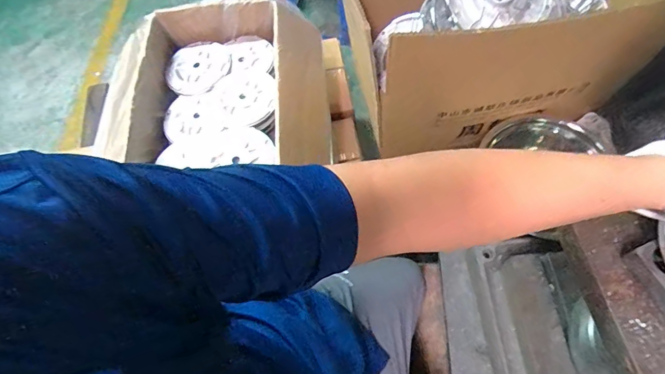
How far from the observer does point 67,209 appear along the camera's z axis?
200 mm

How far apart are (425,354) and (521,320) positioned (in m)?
0.44

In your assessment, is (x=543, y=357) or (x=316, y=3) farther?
(x=316, y=3)

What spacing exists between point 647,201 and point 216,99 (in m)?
0.71

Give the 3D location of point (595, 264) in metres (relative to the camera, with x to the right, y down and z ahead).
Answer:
(0.235, 0.069, 0.353)

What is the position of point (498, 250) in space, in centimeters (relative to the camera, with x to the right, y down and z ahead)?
(26.4, 10.1, 63.2)

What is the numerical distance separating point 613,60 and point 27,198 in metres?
0.73

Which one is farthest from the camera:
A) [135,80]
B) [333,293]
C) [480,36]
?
[135,80]

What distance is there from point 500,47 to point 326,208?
0.41m

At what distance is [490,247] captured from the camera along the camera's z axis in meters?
0.63

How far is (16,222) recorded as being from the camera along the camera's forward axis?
18.7cm

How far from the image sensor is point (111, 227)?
0.21 meters

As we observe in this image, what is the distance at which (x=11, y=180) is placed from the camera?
198 mm

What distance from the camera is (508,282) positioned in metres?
0.60

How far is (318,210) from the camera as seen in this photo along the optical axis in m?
0.29

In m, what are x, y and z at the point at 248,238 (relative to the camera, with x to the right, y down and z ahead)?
(-0.054, 0.033, 0.263)

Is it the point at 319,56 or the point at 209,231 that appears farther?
the point at 319,56

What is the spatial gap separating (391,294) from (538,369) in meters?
0.24

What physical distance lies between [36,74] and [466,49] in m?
2.02

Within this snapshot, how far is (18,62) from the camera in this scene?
1845 mm

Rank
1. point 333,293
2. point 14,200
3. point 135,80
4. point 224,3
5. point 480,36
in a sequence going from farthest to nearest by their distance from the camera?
point 224,3, point 135,80, point 333,293, point 480,36, point 14,200

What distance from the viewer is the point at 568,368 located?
0.52 m

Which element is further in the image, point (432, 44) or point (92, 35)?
point (92, 35)
